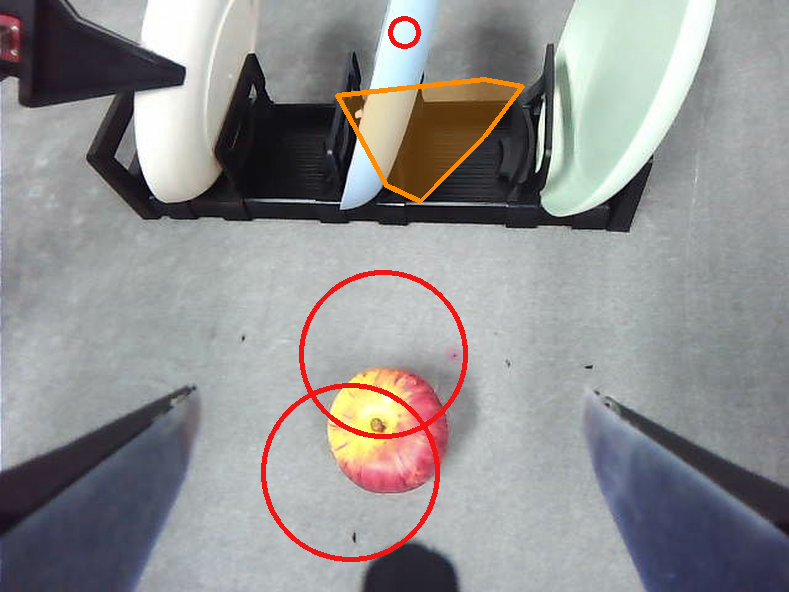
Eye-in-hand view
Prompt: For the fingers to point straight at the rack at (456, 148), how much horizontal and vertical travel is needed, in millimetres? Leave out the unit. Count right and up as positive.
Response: (45, 18)

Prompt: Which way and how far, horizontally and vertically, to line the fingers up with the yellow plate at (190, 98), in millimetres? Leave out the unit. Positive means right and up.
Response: (-128, 60)

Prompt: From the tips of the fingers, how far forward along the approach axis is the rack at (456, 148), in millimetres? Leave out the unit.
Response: 362

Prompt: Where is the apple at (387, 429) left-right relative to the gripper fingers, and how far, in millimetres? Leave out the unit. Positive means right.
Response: -9

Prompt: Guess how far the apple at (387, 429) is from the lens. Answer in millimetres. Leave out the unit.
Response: 313

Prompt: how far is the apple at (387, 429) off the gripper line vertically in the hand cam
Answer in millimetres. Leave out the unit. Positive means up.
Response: -112

